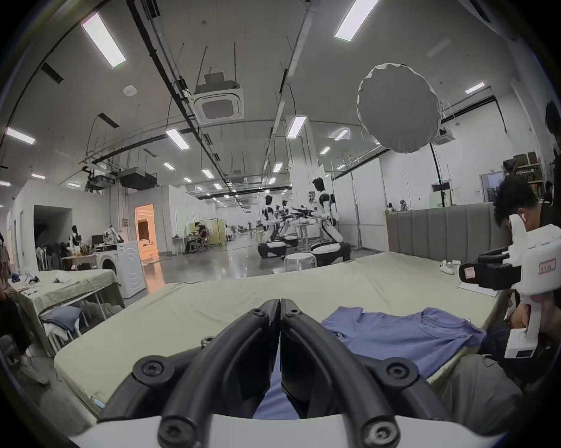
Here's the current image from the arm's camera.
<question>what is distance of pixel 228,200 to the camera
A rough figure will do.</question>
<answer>Somewhere near 836 centimetres.</answer>
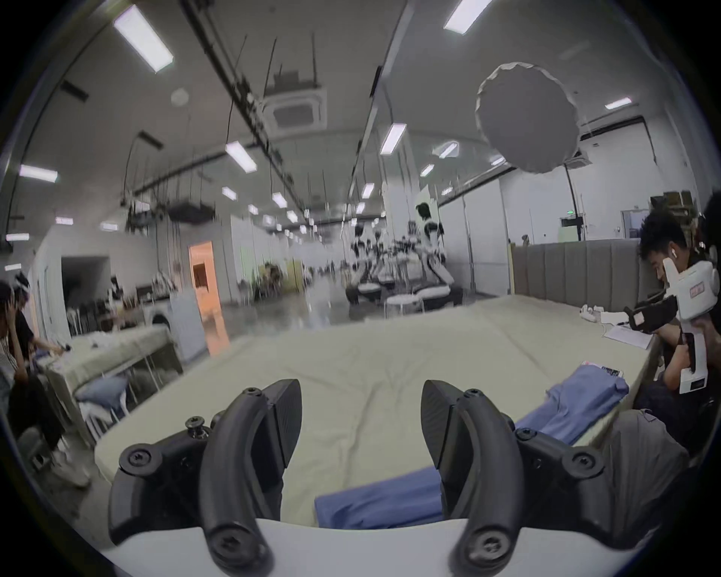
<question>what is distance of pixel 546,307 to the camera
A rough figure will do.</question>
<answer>Somewhere near 88 centimetres.</answer>
